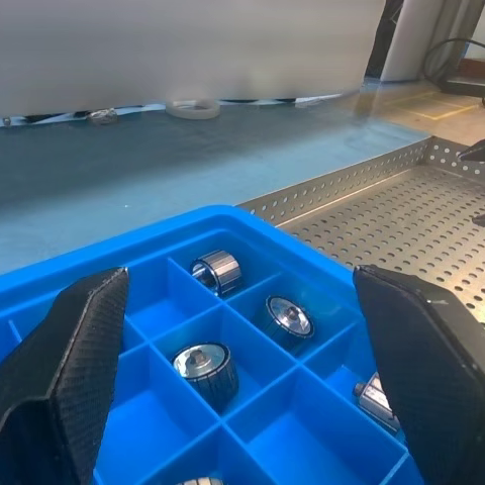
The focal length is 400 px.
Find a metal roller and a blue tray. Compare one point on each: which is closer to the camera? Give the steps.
Metal roller: pixel (216, 270), depth ≈ 26.4 cm
Blue tray: pixel (293, 426), depth ≈ 20.3 cm
Depths: 20.3 < 26.4
Closer to the camera: blue tray
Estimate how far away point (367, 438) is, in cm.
17.5
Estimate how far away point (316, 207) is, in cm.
40.6
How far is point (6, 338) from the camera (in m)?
0.204
